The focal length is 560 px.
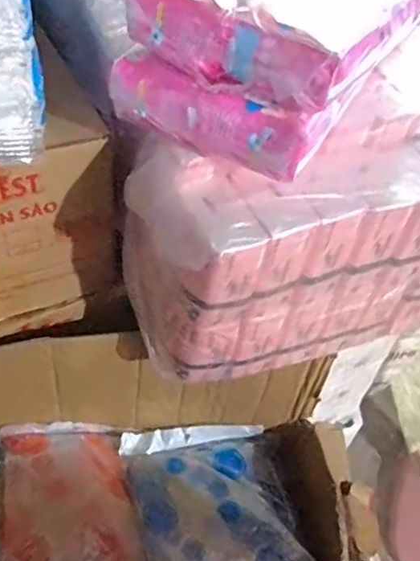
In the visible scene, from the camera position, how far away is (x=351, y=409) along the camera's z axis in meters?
1.11

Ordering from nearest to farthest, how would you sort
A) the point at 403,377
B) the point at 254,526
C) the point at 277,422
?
1. the point at 254,526
2. the point at 277,422
3. the point at 403,377

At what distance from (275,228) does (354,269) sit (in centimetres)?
12.9

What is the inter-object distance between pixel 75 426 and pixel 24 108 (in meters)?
0.47

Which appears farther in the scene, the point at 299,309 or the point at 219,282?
the point at 299,309

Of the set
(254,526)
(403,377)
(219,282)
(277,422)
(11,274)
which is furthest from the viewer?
(403,377)

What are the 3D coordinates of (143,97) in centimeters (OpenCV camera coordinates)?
(-5.6, -15.2, 46.5)

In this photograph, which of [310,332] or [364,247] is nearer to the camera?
[364,247]

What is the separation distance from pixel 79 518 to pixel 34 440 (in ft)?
0.45

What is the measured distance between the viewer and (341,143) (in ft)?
1.86

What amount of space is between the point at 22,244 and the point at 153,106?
228 millimetres

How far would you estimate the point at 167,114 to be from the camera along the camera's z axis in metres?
0.47

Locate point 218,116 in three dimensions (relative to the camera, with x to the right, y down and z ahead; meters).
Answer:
(0.006, -0.129, 0.444)

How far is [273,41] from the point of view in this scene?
401 mm

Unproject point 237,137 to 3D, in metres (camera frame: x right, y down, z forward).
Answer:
(0.021, -0.112, 0.445)

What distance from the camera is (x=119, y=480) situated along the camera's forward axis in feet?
2.47

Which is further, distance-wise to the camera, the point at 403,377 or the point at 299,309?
the point at 403,377

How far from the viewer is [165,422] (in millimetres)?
810

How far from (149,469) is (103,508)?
0.277ft

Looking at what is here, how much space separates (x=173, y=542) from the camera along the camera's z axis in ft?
2.32

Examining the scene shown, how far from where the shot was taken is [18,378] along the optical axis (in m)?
0.69

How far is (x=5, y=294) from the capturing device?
24.77 inches

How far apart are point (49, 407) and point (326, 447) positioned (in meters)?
0.38
